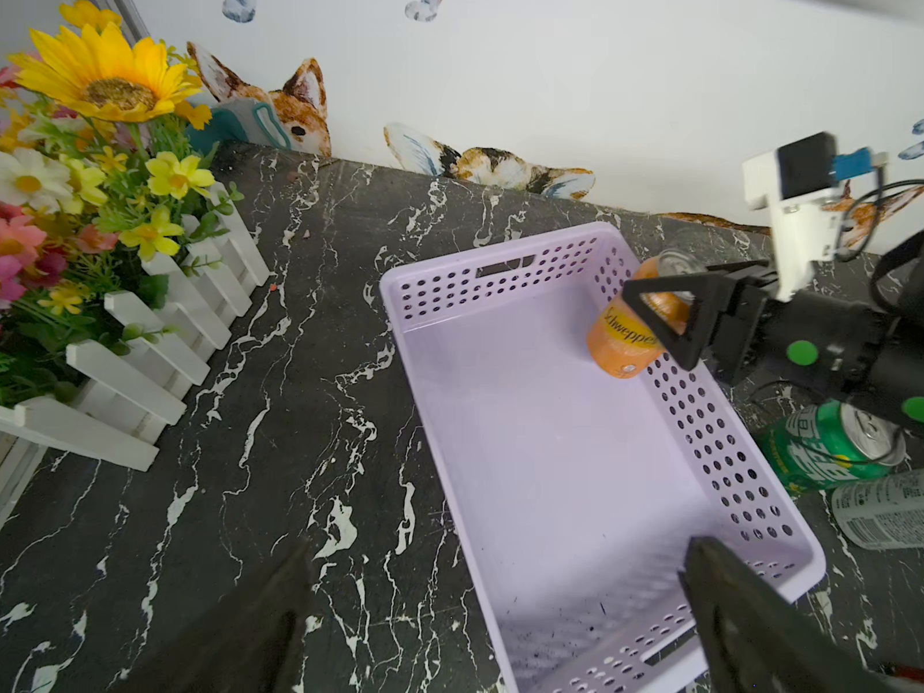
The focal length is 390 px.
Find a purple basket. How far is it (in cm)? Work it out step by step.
Location: (588, 468)
Edges: (450, 506), (736, 415)
Span in the image = √((736 - 450)² + (506 - 415)²) = 300 px
Actual span ≈ 26.1 cm
Depth = focal length · actual span / span in the image = 390 · 26.1 / 300 = 33.9 cm
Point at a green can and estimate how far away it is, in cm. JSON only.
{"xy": [853, 436], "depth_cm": 31.0}
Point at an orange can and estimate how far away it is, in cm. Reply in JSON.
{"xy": [622, 345], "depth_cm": 37.2}
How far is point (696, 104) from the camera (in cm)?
46.2
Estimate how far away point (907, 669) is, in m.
0.34
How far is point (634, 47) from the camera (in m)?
0.42
